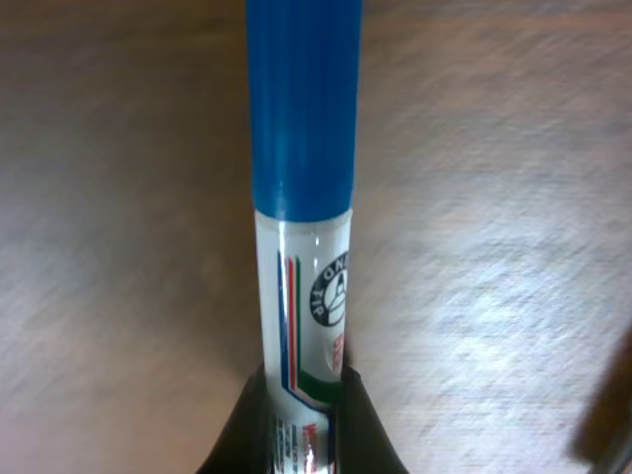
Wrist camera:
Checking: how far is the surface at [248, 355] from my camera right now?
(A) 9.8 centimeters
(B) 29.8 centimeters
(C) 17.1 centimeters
(A) 9.8 centimeters
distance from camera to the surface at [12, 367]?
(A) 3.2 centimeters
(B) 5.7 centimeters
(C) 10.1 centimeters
(C) 10.1 centimeters
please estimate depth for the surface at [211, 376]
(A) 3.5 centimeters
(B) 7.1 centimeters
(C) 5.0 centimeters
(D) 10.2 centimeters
(D) 10.2 centimeters
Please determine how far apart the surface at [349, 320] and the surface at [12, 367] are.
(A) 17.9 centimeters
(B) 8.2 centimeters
(B) 8.2 centimeters
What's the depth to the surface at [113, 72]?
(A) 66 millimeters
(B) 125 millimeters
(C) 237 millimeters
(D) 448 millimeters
(A) 66 millimeters
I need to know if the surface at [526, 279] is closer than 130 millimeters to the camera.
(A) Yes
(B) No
(A) Yes
